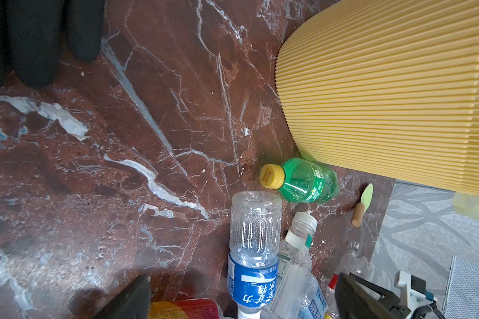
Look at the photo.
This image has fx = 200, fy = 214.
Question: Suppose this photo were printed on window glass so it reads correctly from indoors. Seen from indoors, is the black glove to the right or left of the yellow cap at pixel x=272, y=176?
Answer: left

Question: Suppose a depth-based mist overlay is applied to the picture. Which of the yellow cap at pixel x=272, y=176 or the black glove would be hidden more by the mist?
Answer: the yellow cap

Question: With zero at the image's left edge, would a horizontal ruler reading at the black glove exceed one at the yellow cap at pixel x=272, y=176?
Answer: no

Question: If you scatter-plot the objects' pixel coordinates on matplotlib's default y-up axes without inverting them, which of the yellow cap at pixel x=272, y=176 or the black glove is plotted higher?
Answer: the yellow cap

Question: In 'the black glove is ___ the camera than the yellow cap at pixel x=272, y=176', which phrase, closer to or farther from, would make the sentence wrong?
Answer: farther from

